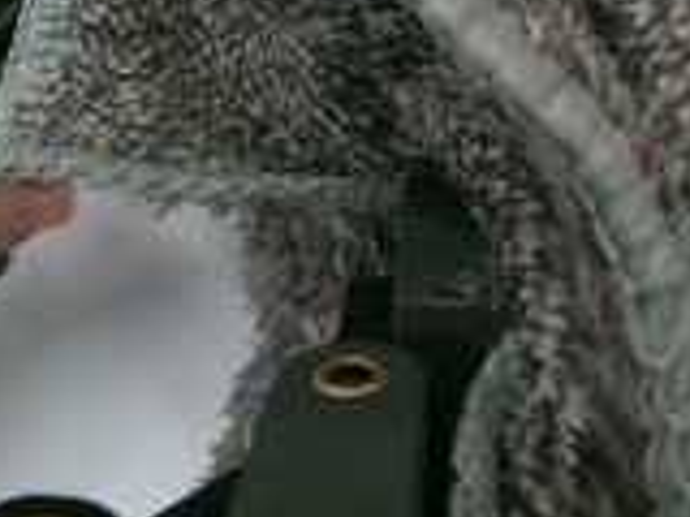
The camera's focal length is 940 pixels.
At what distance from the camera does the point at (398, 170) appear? 0.106 m.
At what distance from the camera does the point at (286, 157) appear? 0.111 m.
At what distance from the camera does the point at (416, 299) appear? 0.081 m.
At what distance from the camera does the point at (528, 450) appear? 0.073 m.
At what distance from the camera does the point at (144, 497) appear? 0.355 m.
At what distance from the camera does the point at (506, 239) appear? 0.085 m.
